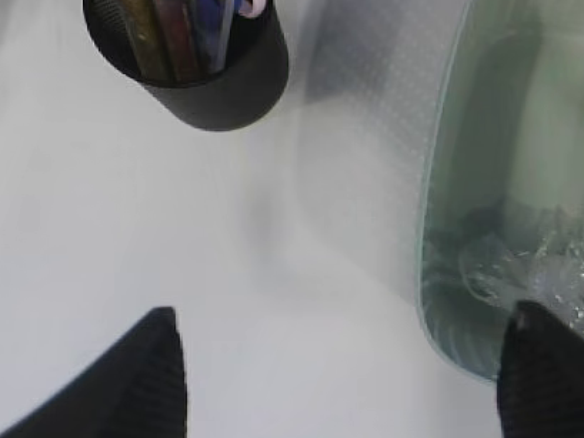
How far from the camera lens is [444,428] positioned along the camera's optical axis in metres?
0.38

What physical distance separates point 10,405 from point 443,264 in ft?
0.81

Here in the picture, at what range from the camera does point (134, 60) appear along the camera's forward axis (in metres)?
0.35

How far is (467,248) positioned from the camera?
347 millimetres

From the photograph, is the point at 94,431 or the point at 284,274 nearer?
the point at 94,431

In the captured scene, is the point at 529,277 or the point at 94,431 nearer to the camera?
the point at 94,431

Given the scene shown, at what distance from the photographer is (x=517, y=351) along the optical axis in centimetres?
10.7

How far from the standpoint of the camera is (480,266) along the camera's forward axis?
344 mm

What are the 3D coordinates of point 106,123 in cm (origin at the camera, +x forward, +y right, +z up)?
(41.3, -10.7, 5.6)

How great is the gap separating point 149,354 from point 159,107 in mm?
324

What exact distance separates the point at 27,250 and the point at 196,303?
10.1cm

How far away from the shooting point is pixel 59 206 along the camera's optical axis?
41.3 centimetres

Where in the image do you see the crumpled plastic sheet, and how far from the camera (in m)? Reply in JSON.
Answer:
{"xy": [537, 274], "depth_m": 0.345}

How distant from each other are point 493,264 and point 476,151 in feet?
0.24

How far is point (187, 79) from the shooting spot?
1.207 feet

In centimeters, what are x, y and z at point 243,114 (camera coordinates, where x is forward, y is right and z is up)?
(37.5, -2.6, 5.6)

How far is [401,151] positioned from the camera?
1.292ft

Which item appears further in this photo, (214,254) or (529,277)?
(214,254)
